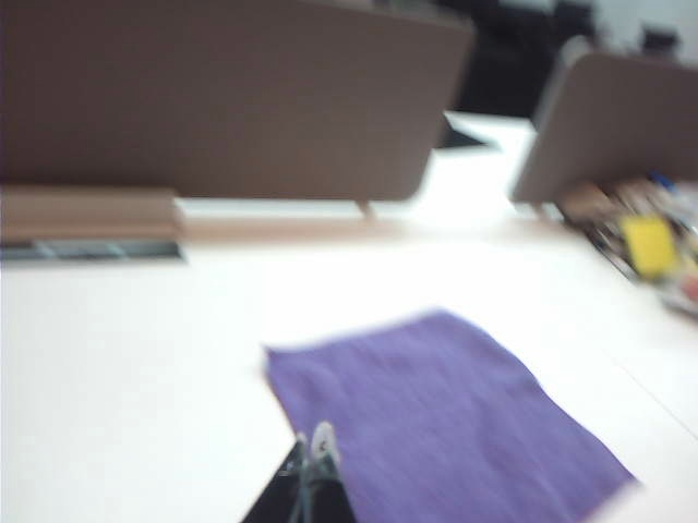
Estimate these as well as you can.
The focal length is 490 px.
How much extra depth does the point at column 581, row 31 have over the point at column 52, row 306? 190.0cm
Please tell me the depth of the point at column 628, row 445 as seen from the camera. 52.1cm
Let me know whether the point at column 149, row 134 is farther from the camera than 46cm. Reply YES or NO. YES
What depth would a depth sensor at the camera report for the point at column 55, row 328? 50.7cm
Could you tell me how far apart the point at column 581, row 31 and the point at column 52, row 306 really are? 265.1cm
